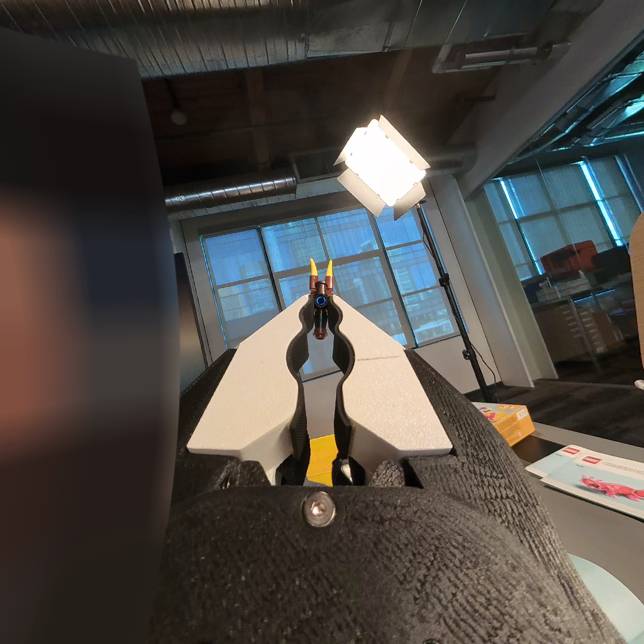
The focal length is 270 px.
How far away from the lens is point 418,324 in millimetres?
3542

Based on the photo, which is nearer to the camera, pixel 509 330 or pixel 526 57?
pixel 526 57

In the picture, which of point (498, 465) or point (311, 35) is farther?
point (311, 35)

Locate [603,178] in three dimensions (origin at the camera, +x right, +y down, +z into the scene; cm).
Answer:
(452.3, -230.6, 434.5)

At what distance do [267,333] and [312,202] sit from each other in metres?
3.748

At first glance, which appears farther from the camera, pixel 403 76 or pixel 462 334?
pixel 403 76

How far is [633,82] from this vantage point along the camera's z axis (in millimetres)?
2739

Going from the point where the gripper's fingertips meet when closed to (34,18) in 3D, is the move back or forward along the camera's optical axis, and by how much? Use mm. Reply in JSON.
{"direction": "forward", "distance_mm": 1018}

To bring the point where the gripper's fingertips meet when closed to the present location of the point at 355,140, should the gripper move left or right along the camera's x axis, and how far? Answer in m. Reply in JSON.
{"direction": "right", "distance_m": 0.120}

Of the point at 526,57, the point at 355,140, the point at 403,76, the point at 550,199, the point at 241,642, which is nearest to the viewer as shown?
the point at 241,642

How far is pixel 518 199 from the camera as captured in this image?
13.360 feet

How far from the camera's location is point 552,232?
13.264ft

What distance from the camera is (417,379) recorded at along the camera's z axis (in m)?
0.083

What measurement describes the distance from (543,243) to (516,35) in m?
2.807

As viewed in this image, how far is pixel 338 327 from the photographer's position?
0.350ft

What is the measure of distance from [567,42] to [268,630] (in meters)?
3.537

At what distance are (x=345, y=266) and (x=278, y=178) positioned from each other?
133.1 centimetres

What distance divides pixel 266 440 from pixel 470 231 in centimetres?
396.6

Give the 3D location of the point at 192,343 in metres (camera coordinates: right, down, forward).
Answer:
(-0.771, 0.130, 1.603)

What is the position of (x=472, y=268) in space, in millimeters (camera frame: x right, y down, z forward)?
(1931, -681, 3460)

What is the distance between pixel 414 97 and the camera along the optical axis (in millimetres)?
2690

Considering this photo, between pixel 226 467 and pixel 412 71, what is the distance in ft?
11.081

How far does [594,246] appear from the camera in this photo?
329.8cm

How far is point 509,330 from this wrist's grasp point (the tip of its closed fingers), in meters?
3.728

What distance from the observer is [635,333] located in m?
3.171

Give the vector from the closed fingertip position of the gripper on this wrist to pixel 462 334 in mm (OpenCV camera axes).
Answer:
(541, 63, 887)

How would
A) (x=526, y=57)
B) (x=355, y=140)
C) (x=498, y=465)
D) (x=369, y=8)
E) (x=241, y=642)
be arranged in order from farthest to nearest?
(x=526, y=57) → (x=369, y=8) → (x=355, y=140) → (x=498, y=465) → (x=241, y=642)
